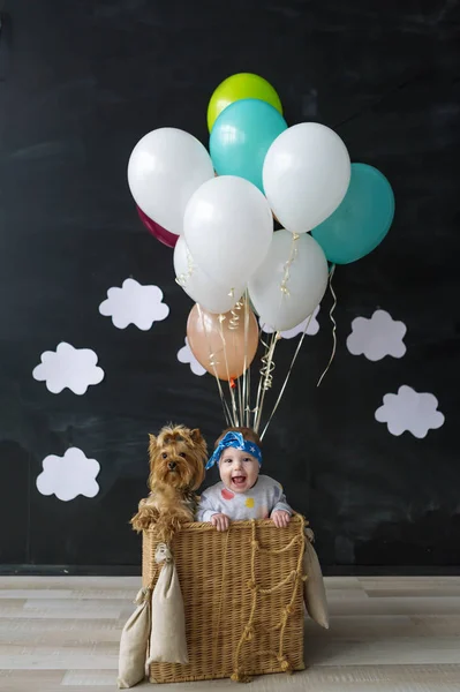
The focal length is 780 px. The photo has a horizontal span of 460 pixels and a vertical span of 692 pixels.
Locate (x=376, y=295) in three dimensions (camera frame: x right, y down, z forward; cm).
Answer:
(60, -21, 322)

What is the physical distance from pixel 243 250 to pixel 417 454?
1.51m

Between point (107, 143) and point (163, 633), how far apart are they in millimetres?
2003

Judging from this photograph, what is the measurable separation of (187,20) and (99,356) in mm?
1439

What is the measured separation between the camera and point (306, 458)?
3.19 m

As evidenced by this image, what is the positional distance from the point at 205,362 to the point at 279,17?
5.20 feet

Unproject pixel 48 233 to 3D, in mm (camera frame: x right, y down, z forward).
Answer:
(-743, -461, 3215)

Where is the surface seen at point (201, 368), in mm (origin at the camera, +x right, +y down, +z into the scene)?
(-118, 92, 3199)

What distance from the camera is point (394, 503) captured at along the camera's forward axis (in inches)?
126

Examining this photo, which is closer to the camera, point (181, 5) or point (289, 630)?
point (289, 630)

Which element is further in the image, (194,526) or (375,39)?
(375,39)

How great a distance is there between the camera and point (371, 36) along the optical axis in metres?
3.26

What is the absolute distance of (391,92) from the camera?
325 cm

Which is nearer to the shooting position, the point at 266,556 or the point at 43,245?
the point at 266,556

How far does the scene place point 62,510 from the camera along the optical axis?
3170mm

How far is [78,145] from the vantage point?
10.6 feet

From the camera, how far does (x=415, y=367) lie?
10.6 ft

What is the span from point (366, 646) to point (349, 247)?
4.04 feet

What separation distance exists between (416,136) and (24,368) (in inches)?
74.0

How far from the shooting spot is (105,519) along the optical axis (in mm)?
3176

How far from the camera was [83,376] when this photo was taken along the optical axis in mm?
3191
